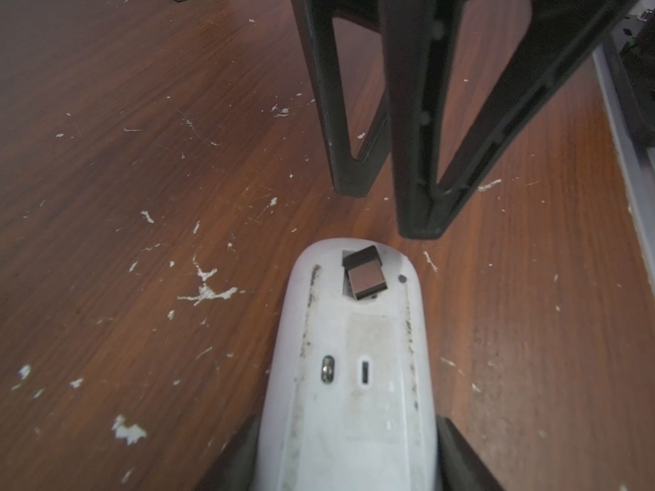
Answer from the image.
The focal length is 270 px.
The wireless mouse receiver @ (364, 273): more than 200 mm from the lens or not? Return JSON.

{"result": false}

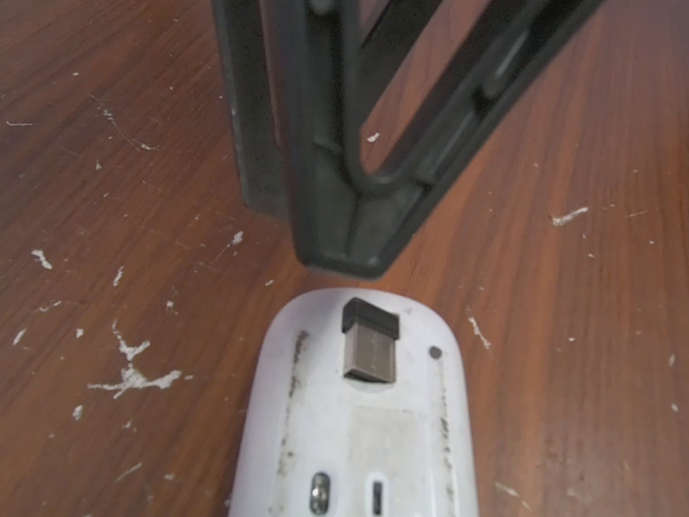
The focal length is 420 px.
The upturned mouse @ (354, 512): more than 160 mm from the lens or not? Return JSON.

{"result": false}

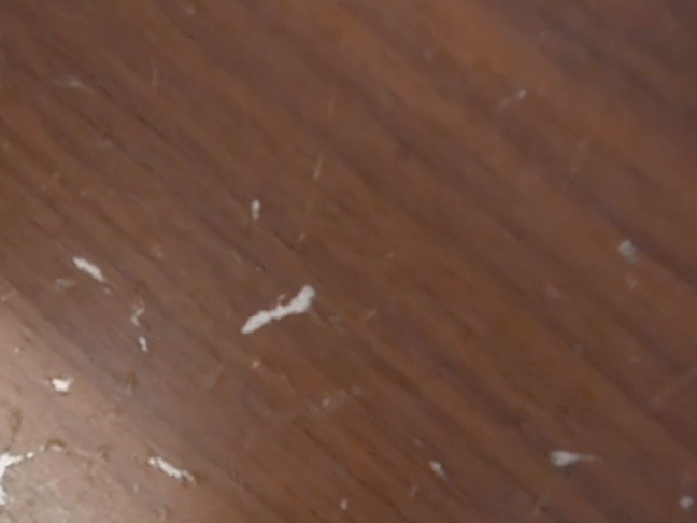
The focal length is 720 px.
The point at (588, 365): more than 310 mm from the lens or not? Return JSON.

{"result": false}

